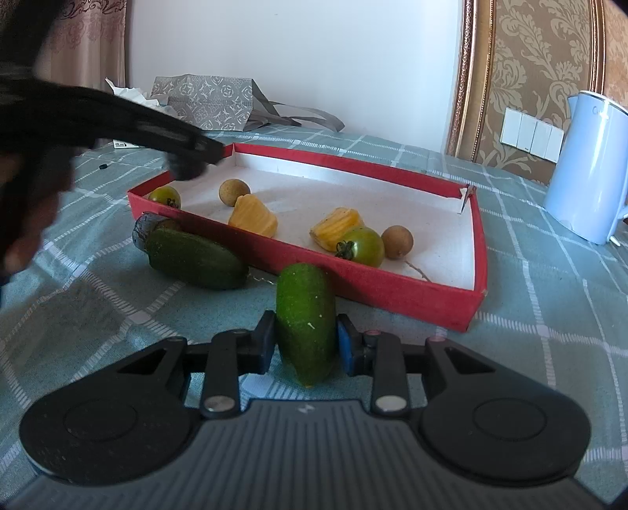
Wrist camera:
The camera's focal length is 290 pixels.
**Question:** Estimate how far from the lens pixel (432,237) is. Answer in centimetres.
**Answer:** 25.8 cm or so.

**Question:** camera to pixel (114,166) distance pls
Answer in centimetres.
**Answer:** Close to 41.8 cm.

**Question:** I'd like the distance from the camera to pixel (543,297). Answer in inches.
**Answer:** 7.7 in or so.

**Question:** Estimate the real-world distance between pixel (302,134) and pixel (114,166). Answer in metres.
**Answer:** About 0.375 m apart.

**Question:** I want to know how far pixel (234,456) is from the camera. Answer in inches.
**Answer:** It's roughly 1.6 in from the lens.

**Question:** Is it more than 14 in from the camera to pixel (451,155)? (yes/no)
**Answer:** Yes.

